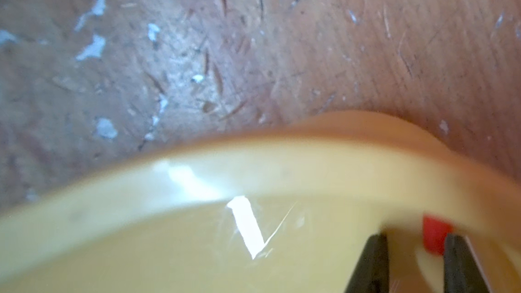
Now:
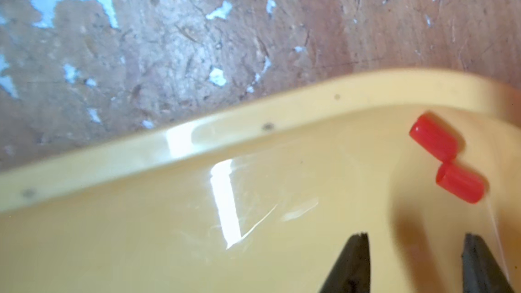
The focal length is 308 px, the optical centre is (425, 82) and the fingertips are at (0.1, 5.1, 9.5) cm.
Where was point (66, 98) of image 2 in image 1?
out of view
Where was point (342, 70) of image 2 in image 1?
[258, 95]
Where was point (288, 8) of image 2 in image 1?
[175, 31]
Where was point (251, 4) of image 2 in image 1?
[129, 33]
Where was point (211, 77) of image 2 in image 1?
[98, 129]
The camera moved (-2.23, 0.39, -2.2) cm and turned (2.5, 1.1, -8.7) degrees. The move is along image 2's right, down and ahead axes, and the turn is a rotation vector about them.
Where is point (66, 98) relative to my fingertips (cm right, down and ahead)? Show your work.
Match in image 1: out of view, so can't triangulate
Depth by eye ≈ 10.5 cm
Right of the camera = (x − centre x) × depth ÷ focal length = (66 − 425) × 10.5 ÷ 308 = -12.2 cm
Down from the camera = (y − centre y) × depth ÷ focal length = (98 − 82) × 10.5 ÷ 308 = 0.5 cm
From the fingertips = (right, down, depth) − fingertips = (-12.2, 0.5, 10.5) − (0.1, 5.1, 9.5) = (-12.3, -4.6, 1.0) cm
Between the fingers? no
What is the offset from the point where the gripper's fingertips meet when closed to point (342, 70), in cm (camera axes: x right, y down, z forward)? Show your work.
Match in image 1: (258, 95)
Lens distortion: small
With the camera's turn undone = (258, 95) rotated by (-2.5, -1.1, 8.7) degrees = (249, 82)
Disparity in x = 249 − 342 = -93 px
Pixels from centre = 249 − 425 = -176 px
Depth = (focal length × move right − pixels from centre × move ahead) ÷ disparity = (308 × (-2.23) − (-176) × (-2.2)) ÷ (-93) = (-686.84 − 387.2) ÷ (-93) = -1074.04 ÷ (-93) = 11.5 cm
Right of the camera = (x − centre x) × depth ÷ focal length = (342 − 425) × 11.5 ÷ 308 = -3.1 cm
Down from the camera = (y − centre y) × depth ÷ focal length = (70 − 82) × 11.5 ÷ 308 = -0.4 cm
From the fingertips = (right, down, depth) − fingertips = (-3.1, -0.4, 11.5) − (0.1, 5.1, 9.5) = (-3.2, -5.5, 2.0) cm
Between the fingers? no
